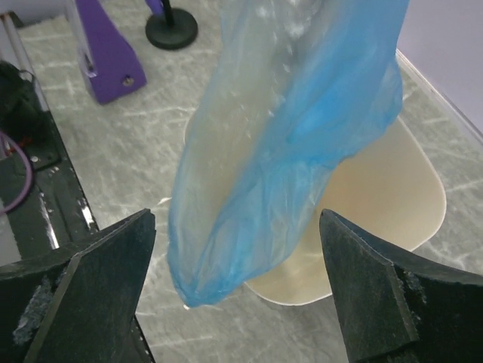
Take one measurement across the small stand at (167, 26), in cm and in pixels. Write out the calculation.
Physical size ≈ 11.0 cm
Endpoints: (150, 16), (192, 42)
Size in the image = √((192 − 150)² + (42 − 16)²) = 49 px
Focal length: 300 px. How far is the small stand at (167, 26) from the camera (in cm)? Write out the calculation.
Distance from the camera = focal length × physical size / size in the image = 300 × 11.0 / 49 = 67.3 cm
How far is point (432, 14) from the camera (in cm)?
59.4
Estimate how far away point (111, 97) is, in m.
0.575
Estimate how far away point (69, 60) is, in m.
0.615
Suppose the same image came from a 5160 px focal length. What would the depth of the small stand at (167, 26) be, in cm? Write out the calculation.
Distance from the camera = focal length × physical size / size in the image = 5160 × 11.0 / 49 = 1158.4 cm
